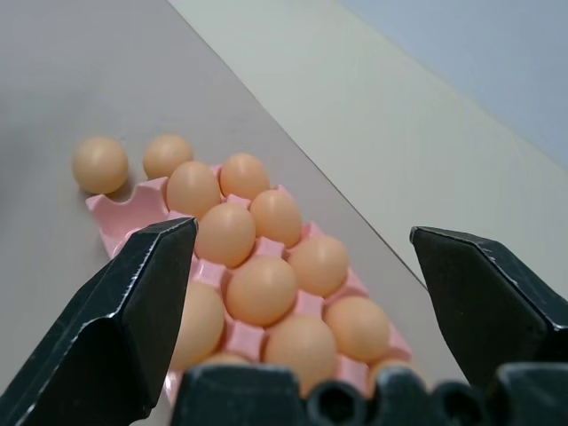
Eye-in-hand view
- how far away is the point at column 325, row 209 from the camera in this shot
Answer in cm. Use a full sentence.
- From the lens, the point at column 325, row 209 is about 34.0 cm away.
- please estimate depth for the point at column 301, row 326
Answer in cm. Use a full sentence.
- In this image, the depth of the point at column 301, row 326 is roughly 19.6 cm.
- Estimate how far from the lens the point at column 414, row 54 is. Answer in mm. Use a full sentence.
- The point at column 414, row 54 has a depth from the camera of 626 mm.
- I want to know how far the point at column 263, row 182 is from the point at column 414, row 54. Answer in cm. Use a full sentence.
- The real-world distance between the point at column 263, row 182 and the point at column 414, row 54 is approximately 50.0 cm.
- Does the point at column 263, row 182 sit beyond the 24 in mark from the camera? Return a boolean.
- false
